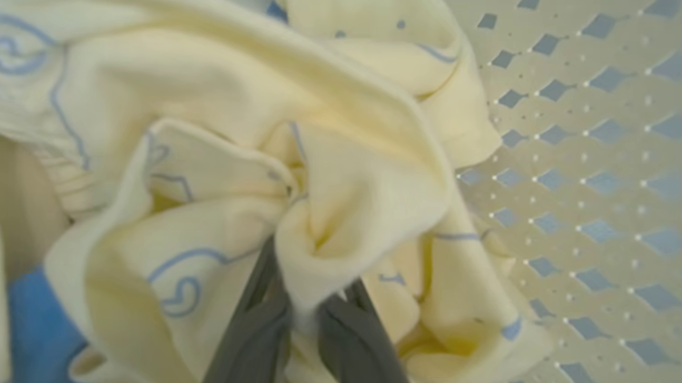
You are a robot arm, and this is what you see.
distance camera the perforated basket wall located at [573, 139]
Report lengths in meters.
I'd say 0.120 m.
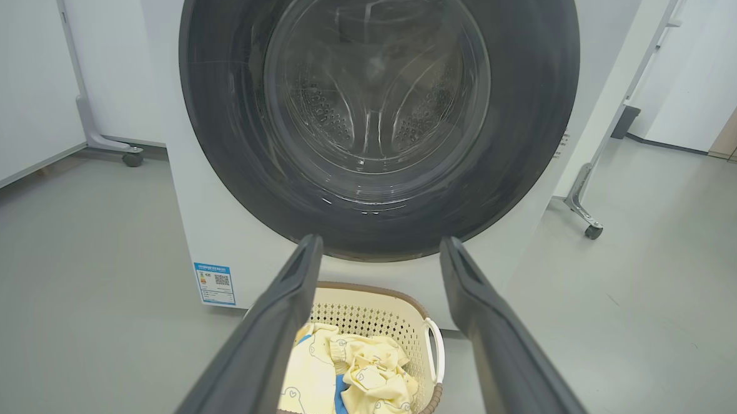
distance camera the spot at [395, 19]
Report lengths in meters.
I'd say 0.384 m.
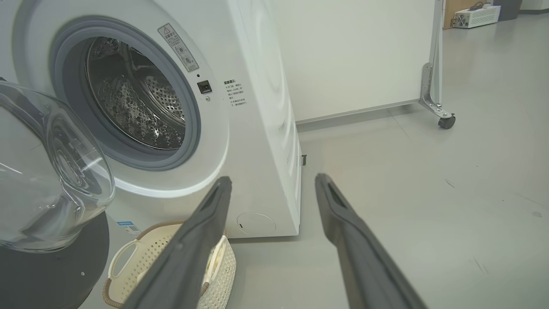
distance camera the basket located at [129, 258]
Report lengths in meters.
I'd say 0.556 m.
